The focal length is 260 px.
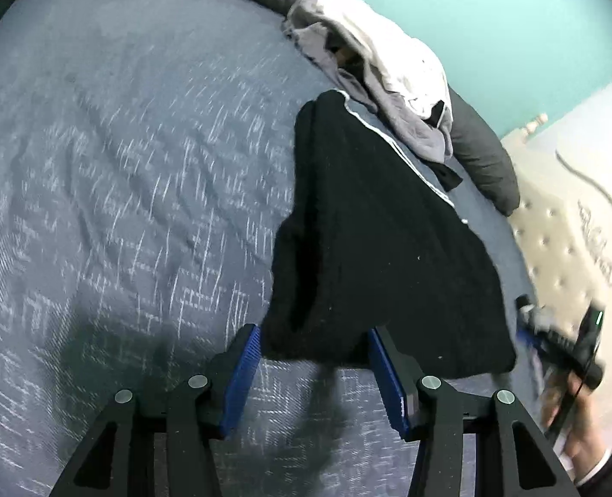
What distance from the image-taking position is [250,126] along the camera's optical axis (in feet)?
0.616

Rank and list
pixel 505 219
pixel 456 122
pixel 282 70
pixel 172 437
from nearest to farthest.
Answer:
pixel 172 437
pixel 282 70
pixel 456 122
pixel 505 219

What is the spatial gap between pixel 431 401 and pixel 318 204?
140 millimetres

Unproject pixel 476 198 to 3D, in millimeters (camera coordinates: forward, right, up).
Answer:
(760, 577, 176)

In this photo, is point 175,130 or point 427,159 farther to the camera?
point 427,159

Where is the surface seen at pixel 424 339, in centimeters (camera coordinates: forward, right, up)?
(19.5, 9.8, -7.5)

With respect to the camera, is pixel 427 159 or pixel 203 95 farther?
pixel 427 159

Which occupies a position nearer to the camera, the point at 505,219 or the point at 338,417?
the point at 338,417

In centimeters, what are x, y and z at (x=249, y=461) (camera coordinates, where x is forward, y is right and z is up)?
(9.1, -2.7, -9.8)

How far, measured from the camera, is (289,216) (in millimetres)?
170

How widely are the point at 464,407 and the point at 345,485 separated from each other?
0.101 meters

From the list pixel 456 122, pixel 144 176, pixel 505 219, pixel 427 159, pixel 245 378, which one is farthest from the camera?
pixel 505 219

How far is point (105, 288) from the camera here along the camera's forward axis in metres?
0.084

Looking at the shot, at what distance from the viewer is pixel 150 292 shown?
9.7 cm

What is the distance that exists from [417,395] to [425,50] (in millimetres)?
876

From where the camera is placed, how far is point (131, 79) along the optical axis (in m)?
0.131

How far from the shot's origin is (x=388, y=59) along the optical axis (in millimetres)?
410

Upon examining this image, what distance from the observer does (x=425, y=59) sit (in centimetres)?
57.2

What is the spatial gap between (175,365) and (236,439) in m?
0.044

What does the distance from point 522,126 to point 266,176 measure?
154.9 cm

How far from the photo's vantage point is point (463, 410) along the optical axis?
0.061 metres

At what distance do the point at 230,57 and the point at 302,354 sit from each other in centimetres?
29.0

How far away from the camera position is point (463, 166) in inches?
32.06
